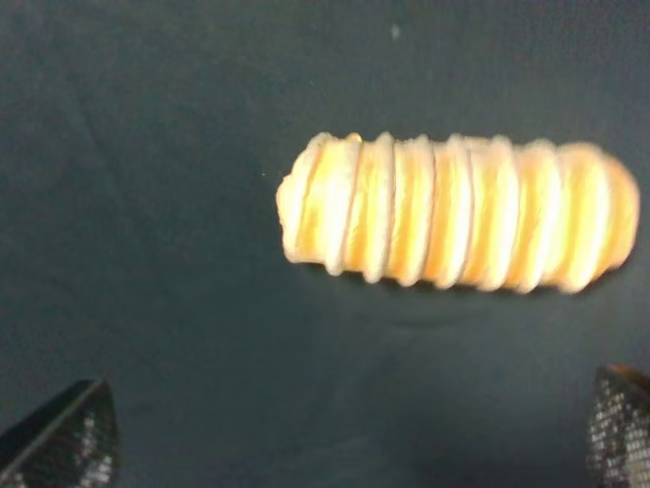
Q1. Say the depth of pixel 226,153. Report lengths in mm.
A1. About 272 millimeters

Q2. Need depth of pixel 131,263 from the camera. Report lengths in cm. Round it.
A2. About 28 centimeters

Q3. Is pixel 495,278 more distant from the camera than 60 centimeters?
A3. No

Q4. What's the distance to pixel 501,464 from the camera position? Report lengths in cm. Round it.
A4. About 30 centimeters

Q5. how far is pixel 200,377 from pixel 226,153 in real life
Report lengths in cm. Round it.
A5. About 10 centimeters

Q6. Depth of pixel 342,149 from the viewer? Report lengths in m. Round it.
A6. About 0.25 meters

